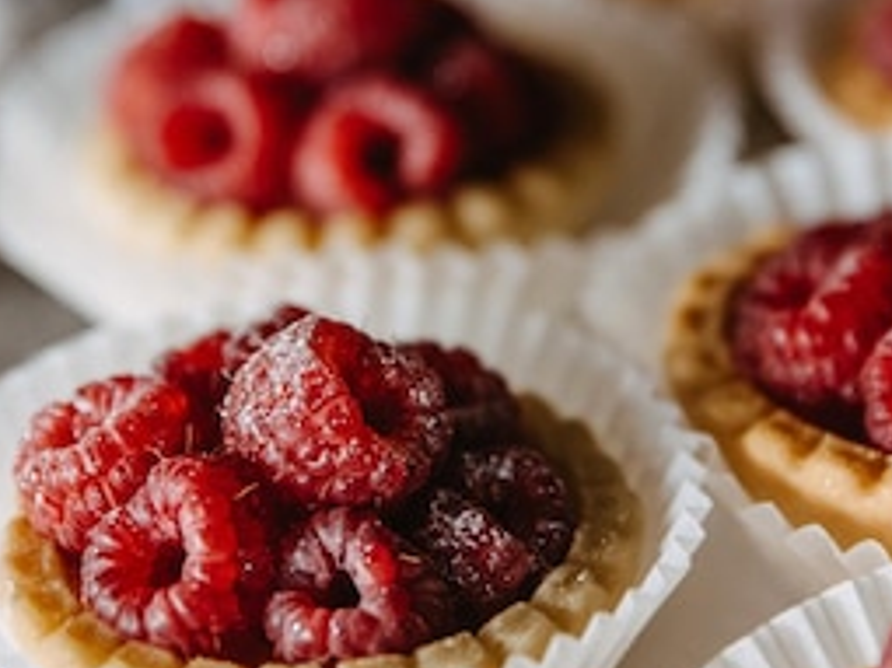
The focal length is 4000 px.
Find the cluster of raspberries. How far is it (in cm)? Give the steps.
Position in the image: (295, 494)
Opposite edges: (22, 494), (575, 494)
Apparent size = 575 - 22 = 553 px
Actual size: about 5.9 cm
Depth = focal length * actual size / apparent size = 4000 * 5.9 / 553 = 42.7 cm
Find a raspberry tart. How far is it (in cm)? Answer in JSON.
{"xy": [313, 550], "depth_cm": 42.4}
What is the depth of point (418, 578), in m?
0.423
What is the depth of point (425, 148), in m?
0.533
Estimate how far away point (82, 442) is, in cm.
43.4
